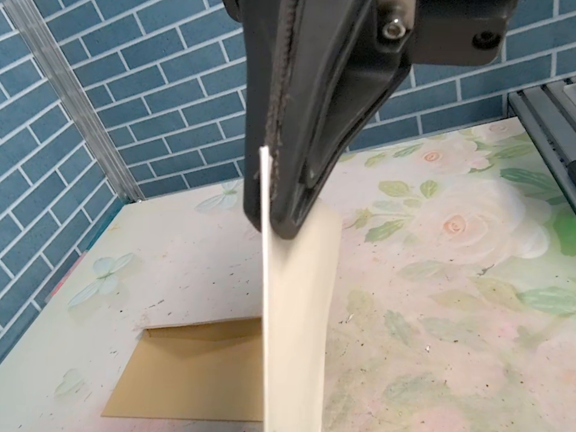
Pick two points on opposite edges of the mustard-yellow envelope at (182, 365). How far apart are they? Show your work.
Actual size: about 10.8 cm
Opposite edges: (182, 325), (182, 420)
Size in pixels = 420 - 325 = 95 px
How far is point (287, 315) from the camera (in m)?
0.108
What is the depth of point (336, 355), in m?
0.379
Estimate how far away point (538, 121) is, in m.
0.543
